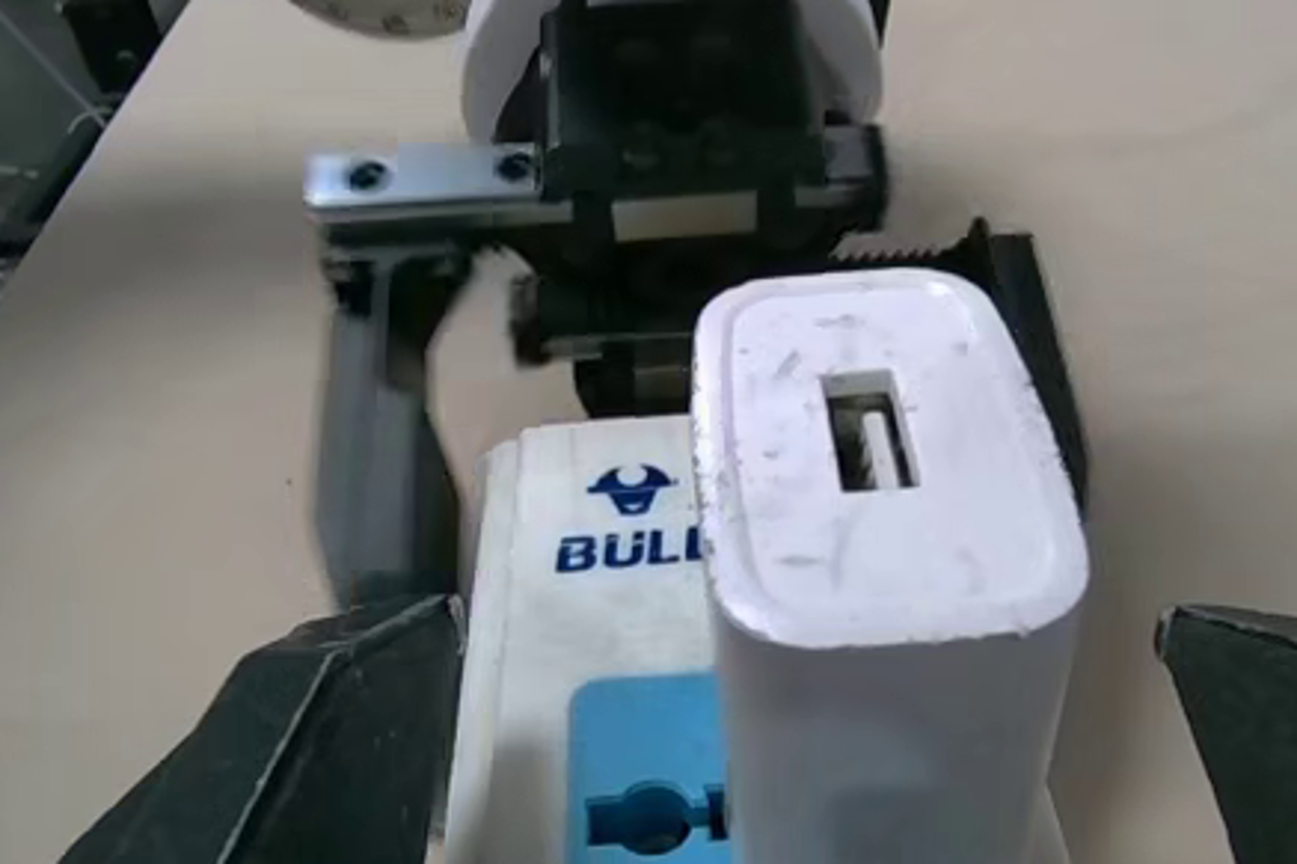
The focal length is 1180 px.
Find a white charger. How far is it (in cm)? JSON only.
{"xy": [885, 616], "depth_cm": 7.3}
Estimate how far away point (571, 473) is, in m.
0.144
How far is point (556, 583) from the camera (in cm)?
13.2
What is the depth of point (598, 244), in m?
0.156
